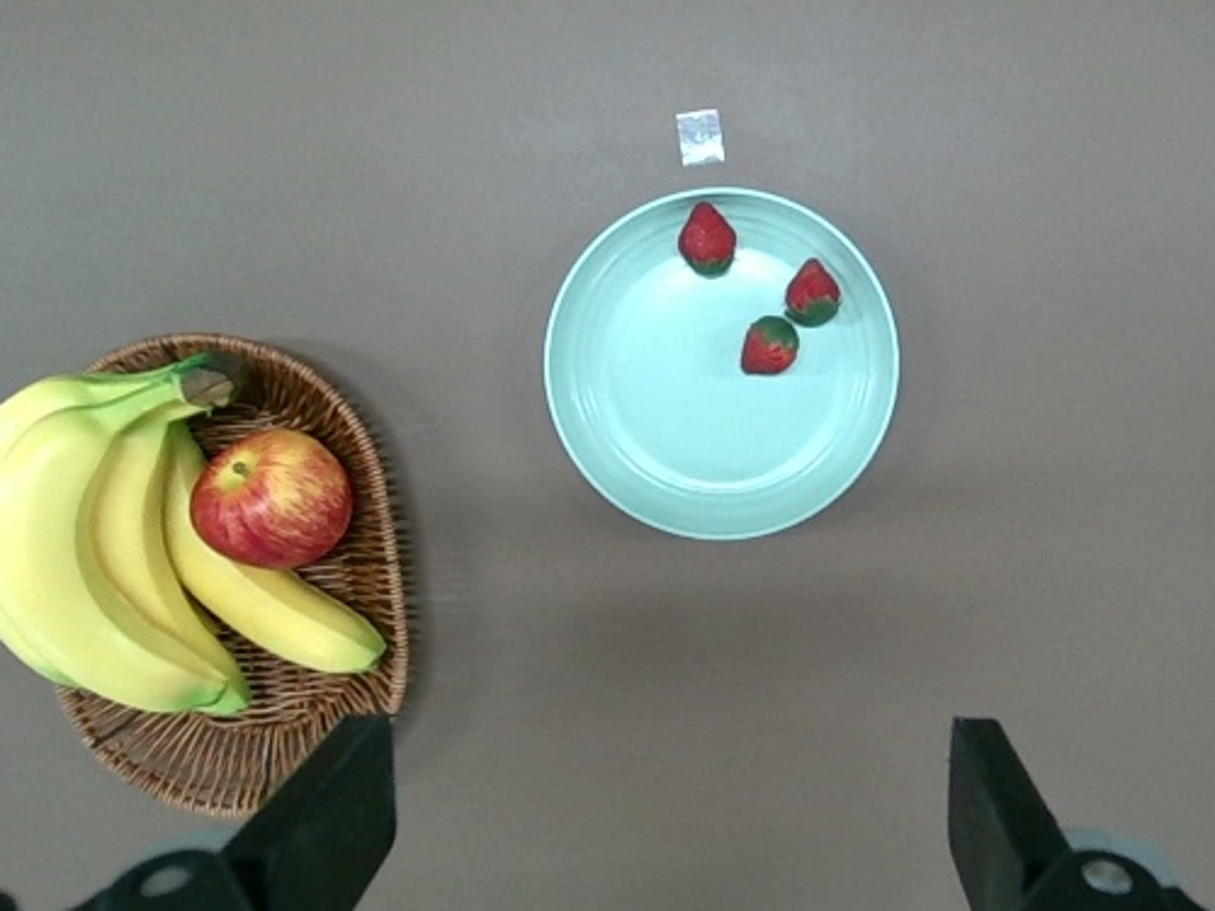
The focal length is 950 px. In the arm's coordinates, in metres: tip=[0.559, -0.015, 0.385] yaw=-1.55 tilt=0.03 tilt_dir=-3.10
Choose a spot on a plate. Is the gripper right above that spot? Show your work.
Plate: at (708, 450)
Spot straight below the gripper: (716, 409)
Gap right in the picture ≈ -0.005 m
Gap up in the picture ≈ -0.024 m
Picture right, in the arm's axes = (cos(yaw), sin(yaw)) = (cos(-1.55), sin(-1.55)) = (0.021, -1.000)
Picture up, in the arm's axes = (-sin(yaw), cos(yaw)) = (1.000, 0.021)
Move = gap right · picture right + gap up · picture up = -0.005 · (0.021, -1.000) + (-0.024) · (1.000, 0.021) = (-0.024, 0.004) m
New position = tip + move = (0.559, -0.015) + (-0.024, 0.004) = (0.535, -0.011) m
Distance to move = √((-0.024)² + 0.004²) = 0.024 m
Lined up (within 0.02 m)? 0.024 ≥ 0.02, so no
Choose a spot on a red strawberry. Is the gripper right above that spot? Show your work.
Red strawberry: at (708, 244)
Spot straight below the gripper: (716, 409)
Gap right in the picture ≈ -0.002 m
Gap up in the picture ≈ 0.094 m
Picture right, in the arm's axes = (cos(yaw), sin(yaw)) = (cos(-1.55), sin(-1.55)) = (0.021, -1.000)
Picture up, in the arm's axes = (-sin(yaw), cos(yaw)) = (1.000, 0.021)
Move = gap right · picture right + gap up · picture up = -0.002 · (0.021, -1.000) + 0.094 · (1.000, 0.021) = (0.094, 0.004) m
New position = tip + move = (0.559, -0.015) + (0.094, 0.004) = (0.653, -0.011) m
Distance to move = √(0.094² + 0.004²) = 0.094 m
Lined up (within 0.02 m)? 0.094 ≥ 0.02, so no
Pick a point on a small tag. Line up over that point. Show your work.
Small tag: at (696, 127)
Spot straight below the gripper: (716, 409)
Gap right in the picture ≈ -0.009 m
Gap up in the picture ≈ 0.161 m
Picture right, in the arm's axes = (cos(yaw), sin(yaw)) = (cos(-1.55), sin(-1.55)) = (0.021, -1.000)
Picture up, in the arm's axes = (-sin(yaw), cos(yaw)) = (1.000, 0.021)
Move = gap right · picture right + gap up · picture up = -0.009 · (0.021, -1.000) + 0.161 · (1.000, 0.021) = (0.161, 0.012) m
New position = tip + move = (0.559, -0.015) + (0.161, 0.012) = (0.720, -0.003) m
Distance to move = √(0.161² + 0.012²) = 0.161 m
Lined up before moving (within 0.02 m)? 0.161 ≥ 0.02, so no
